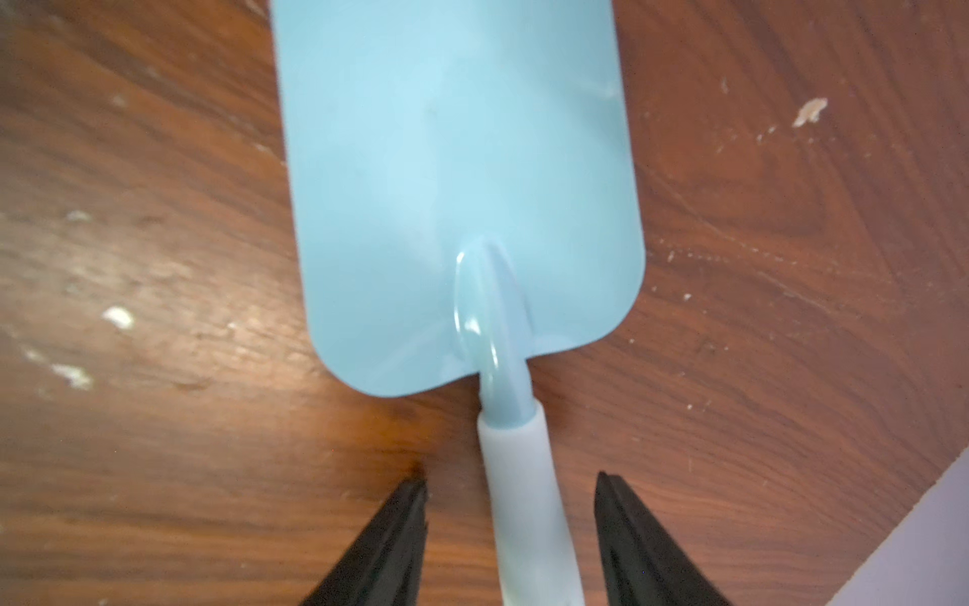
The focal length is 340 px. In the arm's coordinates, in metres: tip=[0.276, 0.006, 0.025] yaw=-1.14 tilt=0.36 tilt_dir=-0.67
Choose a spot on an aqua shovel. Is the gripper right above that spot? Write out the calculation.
Aqua shovel: at (450, 183)
Where the gripper would land: (491, 470)
Error right in the image: about -0.012 m
Error up in the image: about 0.078 m
Image right, in the arm's axes = (cos(yaw), sin(yaw)) = (cos(-1.14), sin(-1.14)) = (0.418, -0.909)
Image up, in the arm's axes = (-sin(yaw), cos(yaw)) = (0.909, 0.418)
Move = error right * image right + error up * image up = -0.012 * (0.418, -0.909) + 0.078 * (0.909, 0.418) = (0.066, 0.044) m
Goal = tip + move = (0.276, 0.006) + (0.066, 0.044) = (0.342, 0.050) m
Length of the move = sqrt(0.066^2 + 0.044^2) = 0.079 m
Lined up (within 0.02 m)? 0.079 >= 0.02, so no
